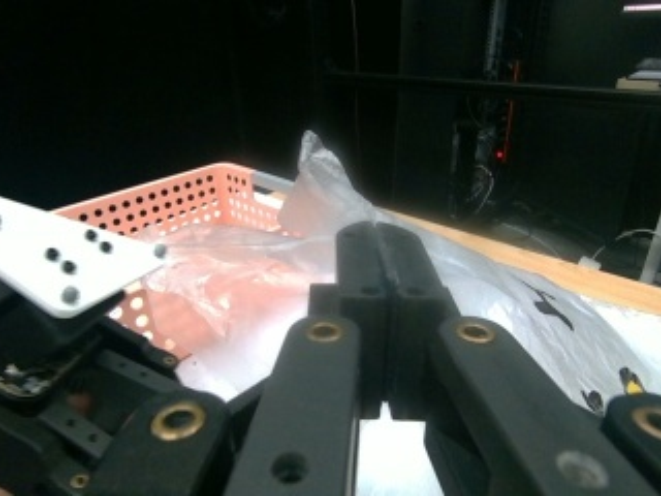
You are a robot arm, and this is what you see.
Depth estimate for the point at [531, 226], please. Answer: About 1.9 m from the camera.
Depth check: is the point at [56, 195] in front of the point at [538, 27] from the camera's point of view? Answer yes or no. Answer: Yes
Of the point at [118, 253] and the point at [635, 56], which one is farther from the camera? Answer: The point at [635, 56], I'd say.
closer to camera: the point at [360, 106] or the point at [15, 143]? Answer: The nearer one is the point at [15, 143].
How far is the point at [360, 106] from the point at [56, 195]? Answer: About 0.9 m.
